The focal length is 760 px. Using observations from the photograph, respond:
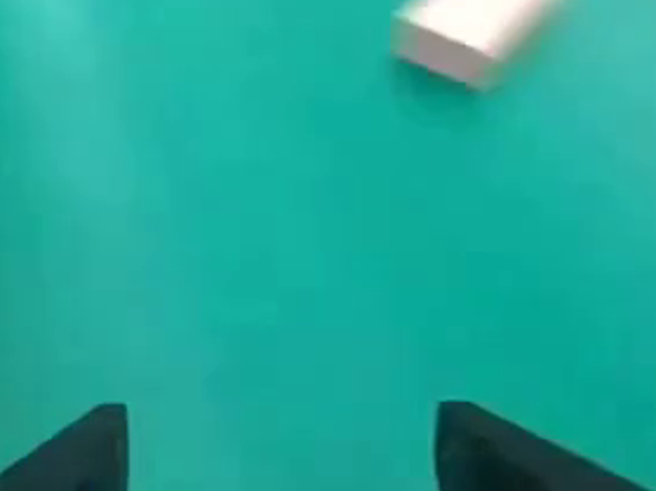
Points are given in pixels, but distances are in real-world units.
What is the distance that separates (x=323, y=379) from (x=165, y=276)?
51 mm

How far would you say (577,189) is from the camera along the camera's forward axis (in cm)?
23.1

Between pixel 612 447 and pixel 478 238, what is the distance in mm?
64

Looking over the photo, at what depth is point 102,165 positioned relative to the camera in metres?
0.225

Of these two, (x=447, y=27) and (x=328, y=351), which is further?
(x=447, y=27)

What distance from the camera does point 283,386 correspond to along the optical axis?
183 millimetres

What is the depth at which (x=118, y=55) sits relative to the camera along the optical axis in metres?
0.258

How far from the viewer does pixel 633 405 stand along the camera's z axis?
0.188 m

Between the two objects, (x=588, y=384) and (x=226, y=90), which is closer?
(x=588, y=384)

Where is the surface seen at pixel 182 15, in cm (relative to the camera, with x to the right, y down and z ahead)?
(-5.3, -8.3, 27.4)

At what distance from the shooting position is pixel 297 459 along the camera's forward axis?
6.73 inches

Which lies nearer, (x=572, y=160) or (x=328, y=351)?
(x=328, y=351)

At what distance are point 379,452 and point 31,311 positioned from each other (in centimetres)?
9.5

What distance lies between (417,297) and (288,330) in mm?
35

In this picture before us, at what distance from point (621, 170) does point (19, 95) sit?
18.7 cm

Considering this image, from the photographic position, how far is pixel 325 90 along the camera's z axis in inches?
9.96

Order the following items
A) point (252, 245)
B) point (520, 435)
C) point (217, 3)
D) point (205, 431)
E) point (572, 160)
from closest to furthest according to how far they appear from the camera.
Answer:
point (520, 435) < point (205, 431) < point (252, 245) < point (572, 160) < point (217, 3)

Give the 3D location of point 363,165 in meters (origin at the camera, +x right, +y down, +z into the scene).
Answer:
(0.009, -0.023, 0.232)

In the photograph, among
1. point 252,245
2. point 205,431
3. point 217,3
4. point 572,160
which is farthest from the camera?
point 217,3

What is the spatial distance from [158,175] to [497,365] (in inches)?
4.27

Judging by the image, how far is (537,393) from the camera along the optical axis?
187mm

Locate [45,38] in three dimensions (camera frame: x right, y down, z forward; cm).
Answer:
(-10.0, -7.3, 26.1)

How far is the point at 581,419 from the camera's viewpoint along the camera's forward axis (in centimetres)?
18.4
